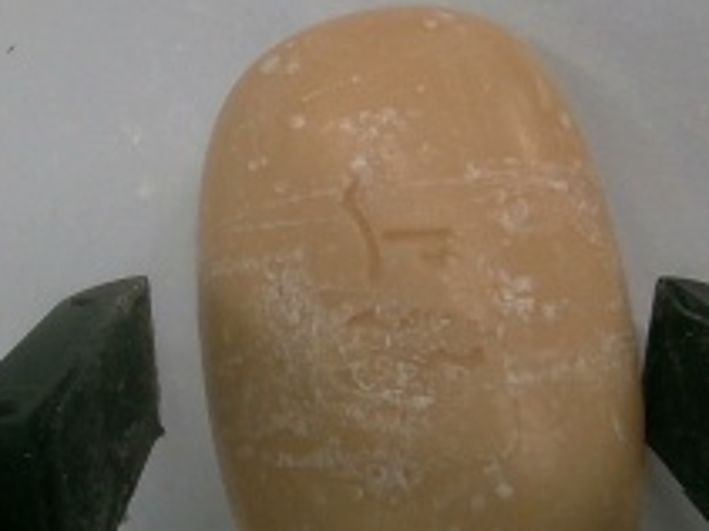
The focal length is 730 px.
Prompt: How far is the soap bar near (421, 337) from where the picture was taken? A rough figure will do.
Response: 8 cm

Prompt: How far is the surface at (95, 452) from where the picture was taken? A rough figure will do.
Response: 7 cm

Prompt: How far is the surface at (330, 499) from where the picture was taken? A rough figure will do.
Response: 7 cm

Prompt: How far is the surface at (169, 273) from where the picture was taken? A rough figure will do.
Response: 12 cm

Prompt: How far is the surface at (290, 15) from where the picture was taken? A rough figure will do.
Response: 13 cm

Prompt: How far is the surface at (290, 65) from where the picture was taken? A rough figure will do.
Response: 9 cm

